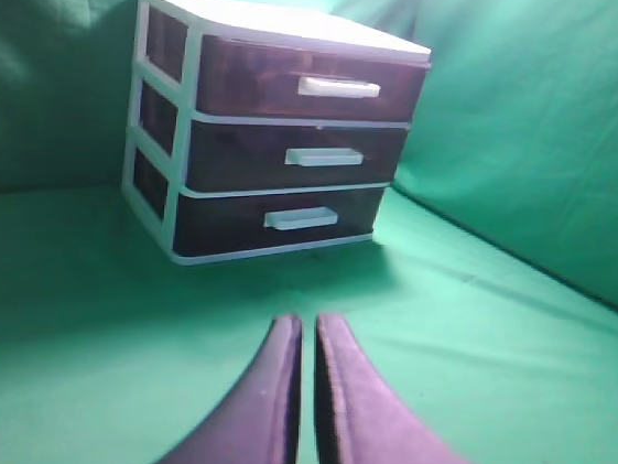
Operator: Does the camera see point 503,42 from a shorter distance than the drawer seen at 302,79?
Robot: No.
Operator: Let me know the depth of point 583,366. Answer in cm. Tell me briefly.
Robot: Point 583,366 sits 66.5 cm from the camera.
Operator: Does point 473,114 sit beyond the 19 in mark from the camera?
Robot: Yes.
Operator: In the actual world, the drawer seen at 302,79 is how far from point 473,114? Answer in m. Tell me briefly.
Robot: The drawer seen at 302,79 and point 473,114 sit about 0.409 m from each other.
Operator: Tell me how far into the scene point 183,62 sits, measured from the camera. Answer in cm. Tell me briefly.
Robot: Point 183,62 appears at a camera distance of 60.1 cm.
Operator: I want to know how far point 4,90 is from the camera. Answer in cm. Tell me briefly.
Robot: Point 4,90 is at a depth of 68.3 cm.
